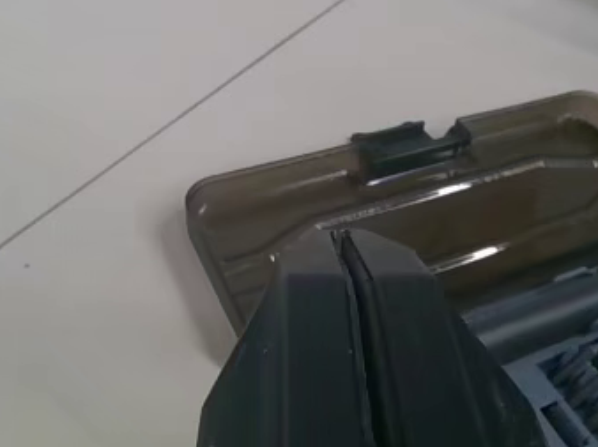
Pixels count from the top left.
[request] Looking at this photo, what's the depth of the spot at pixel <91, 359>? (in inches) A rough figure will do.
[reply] About 8 in.
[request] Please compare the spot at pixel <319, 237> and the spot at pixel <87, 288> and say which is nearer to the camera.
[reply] The spot at pixel <319, 237>.
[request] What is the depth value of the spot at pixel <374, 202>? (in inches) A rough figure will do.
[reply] About 10 in.
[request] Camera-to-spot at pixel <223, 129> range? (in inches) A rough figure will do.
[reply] About 11 in.
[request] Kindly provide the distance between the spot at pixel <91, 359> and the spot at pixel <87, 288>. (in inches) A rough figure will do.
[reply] About 1 in.
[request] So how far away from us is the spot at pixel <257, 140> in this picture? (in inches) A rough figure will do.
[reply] About 11 in.
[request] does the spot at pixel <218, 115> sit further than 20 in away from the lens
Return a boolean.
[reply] False
